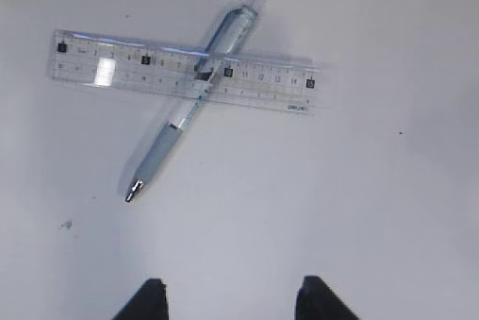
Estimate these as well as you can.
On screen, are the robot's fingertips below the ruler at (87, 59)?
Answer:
Yes.
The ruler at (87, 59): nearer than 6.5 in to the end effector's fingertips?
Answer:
No
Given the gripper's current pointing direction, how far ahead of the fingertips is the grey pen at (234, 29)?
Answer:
7.7 in from the fingertips.
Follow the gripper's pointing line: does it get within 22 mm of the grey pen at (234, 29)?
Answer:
No
